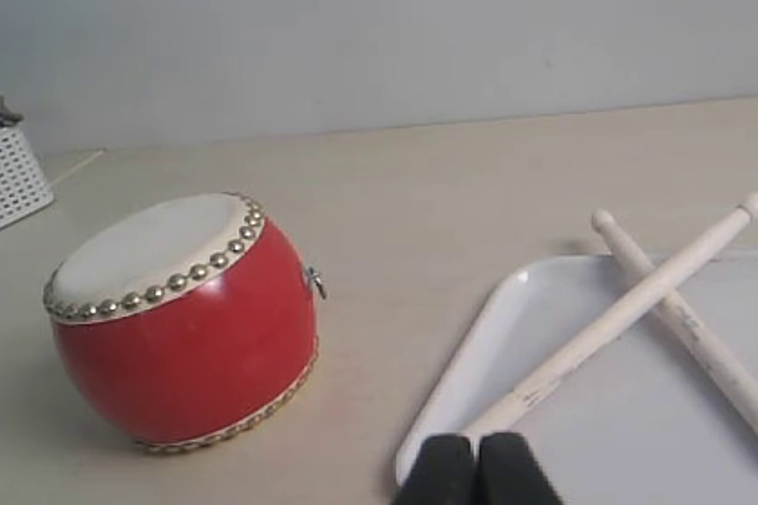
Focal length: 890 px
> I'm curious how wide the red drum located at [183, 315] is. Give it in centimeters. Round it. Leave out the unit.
13
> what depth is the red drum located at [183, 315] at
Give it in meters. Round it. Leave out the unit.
0.44
